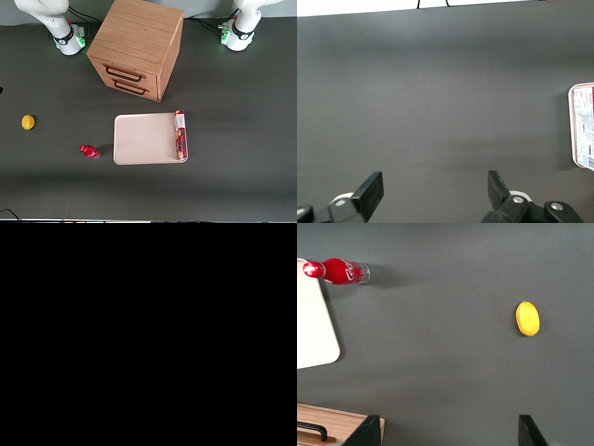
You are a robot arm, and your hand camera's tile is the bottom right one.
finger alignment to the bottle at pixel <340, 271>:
0.21m left and 0.14m up
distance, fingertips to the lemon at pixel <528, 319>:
0.44m
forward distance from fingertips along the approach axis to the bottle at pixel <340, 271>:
0.29m
